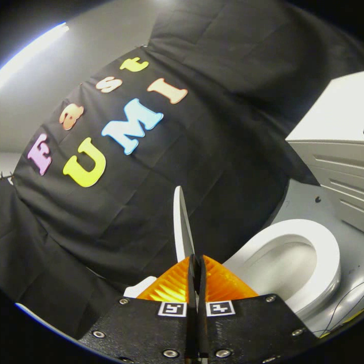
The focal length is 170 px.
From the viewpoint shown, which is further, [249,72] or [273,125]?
[273,125]

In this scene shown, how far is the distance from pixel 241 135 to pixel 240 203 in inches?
20.31

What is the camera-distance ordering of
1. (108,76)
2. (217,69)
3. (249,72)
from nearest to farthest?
1. (249,72)
2. (217,69)
3. (108,76)

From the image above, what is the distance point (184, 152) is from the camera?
3.212ft

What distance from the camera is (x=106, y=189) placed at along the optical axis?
949 millimetres

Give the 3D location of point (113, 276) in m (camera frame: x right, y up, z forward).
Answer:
(-0.483, -0.706, 0.875)

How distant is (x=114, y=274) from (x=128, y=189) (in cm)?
66.4

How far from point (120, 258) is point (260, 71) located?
153.5 centimetres

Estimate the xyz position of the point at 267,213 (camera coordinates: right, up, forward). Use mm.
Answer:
(603, -255, 1042)

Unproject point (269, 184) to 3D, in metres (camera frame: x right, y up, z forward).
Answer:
(0.606, -0.018, 1.045)

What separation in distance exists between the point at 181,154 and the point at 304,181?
93.4cm

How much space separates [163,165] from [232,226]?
0.62 meters

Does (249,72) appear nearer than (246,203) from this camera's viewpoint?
Yes

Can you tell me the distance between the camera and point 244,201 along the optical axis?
3.318ft

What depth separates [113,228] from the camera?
0.94 m

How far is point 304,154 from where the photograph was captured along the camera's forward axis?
420mm

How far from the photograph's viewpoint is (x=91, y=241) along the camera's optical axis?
90.5cm

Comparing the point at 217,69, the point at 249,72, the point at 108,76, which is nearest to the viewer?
the point at 249,72

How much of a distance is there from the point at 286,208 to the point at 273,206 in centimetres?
11.4

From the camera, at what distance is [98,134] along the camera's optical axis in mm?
949

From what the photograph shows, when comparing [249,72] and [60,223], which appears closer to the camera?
[249,72]

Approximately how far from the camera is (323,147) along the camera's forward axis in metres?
0.30

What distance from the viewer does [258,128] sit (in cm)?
96.2
